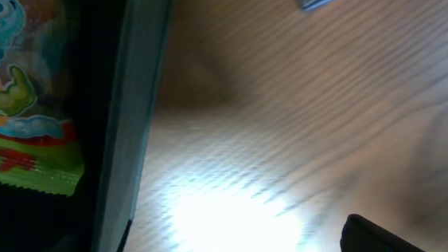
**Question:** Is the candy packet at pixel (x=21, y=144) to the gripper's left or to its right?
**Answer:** Left

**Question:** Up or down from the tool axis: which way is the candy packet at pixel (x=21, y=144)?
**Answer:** Up

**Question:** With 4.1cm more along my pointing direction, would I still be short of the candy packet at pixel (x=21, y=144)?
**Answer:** No

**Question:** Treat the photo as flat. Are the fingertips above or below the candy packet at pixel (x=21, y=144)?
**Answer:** Below

